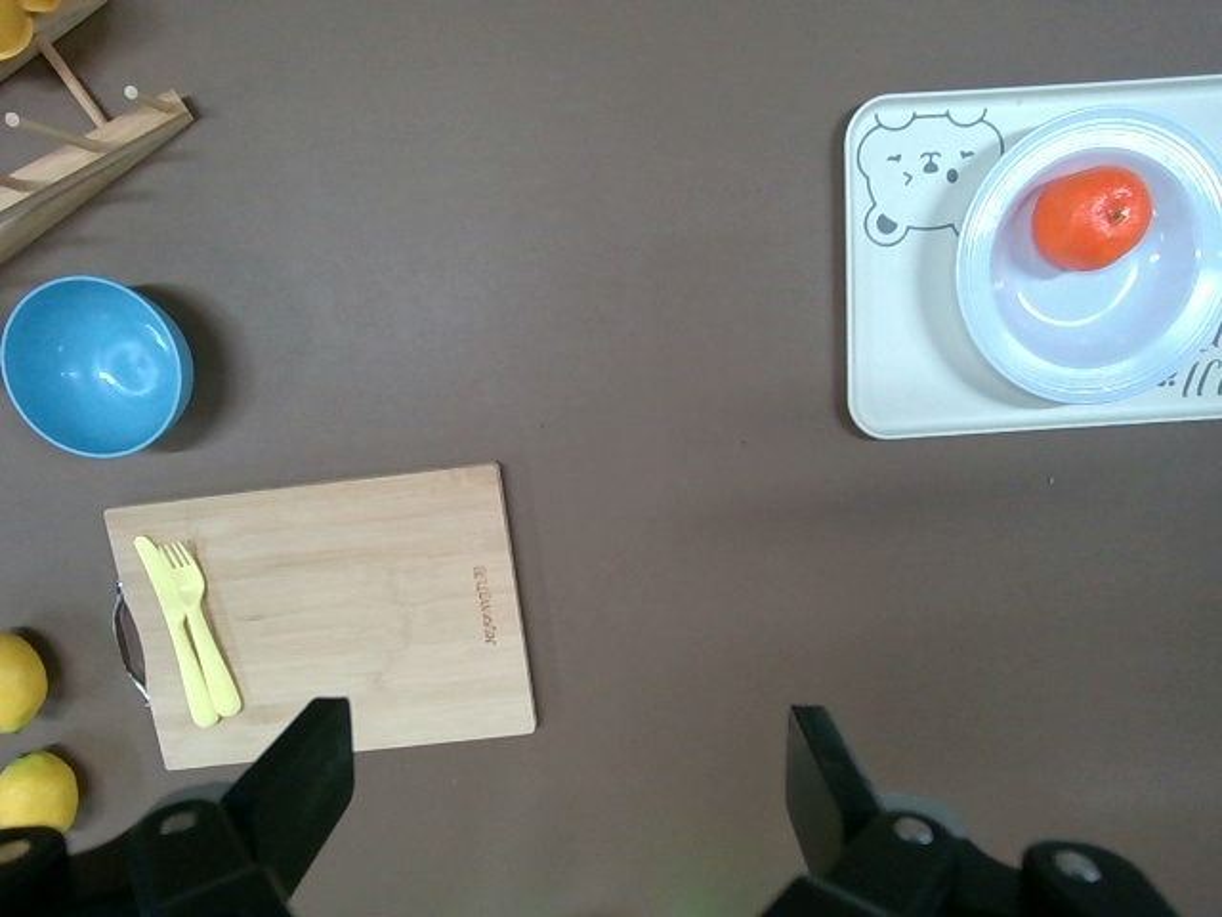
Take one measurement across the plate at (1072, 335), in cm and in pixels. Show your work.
Physical size ≈ 22.6 cm
Edge pixels: (1088, 109), (1088, 402)
Apparent size = 402 − 109 = 293 px
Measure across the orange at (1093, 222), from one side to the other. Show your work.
Physical size ≈ 7.2 cm
Edge pixels: (1078, 172), (1107, 265)
Apparent size = √((1107 − 1078)² + (265 − 172)²) = 97 px
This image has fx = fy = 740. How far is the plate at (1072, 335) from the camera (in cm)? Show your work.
Depth = focal length × physical size ÷ apparent size = 740 × 22.6 ÷ 293 = 57.1 cm
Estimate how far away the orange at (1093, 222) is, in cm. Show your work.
Depth = focal length × physical size ÷ apparent size = 740 × 7.2 ÷ 97 = 54.9 cm
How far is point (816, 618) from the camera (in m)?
0.638
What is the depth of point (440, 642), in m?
0.627
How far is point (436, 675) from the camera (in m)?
0.632
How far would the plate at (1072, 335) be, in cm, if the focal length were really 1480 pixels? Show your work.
Depth = focal length × physical size ÷ apparent size = 1480 × 22.6 ÷ 293 = 114.2 cm
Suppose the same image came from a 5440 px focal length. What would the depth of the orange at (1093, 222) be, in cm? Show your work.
Depth = focal length × physical size ÷ apparent size = 5440 × 7.2 ÷ 97 = 403.8 cm
